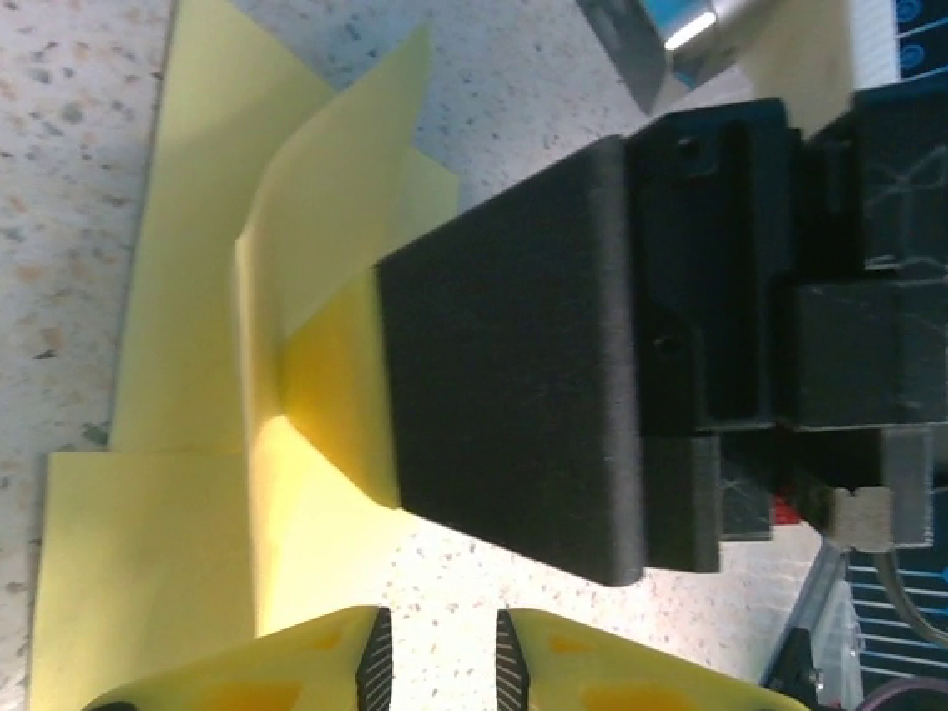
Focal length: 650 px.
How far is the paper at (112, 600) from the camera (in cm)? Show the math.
Physical size ~ 4.2 cm
Edge pixels: (35, 600), (252, 600)
Apparent size = 252 - 35 = 217 px
Distance from the camera = focal length * physical size / apparent size = 650 * 4.2 / 217 = 12.6 cm
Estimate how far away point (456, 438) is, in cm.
9.1
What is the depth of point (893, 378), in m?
0.079
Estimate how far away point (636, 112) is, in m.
0.316
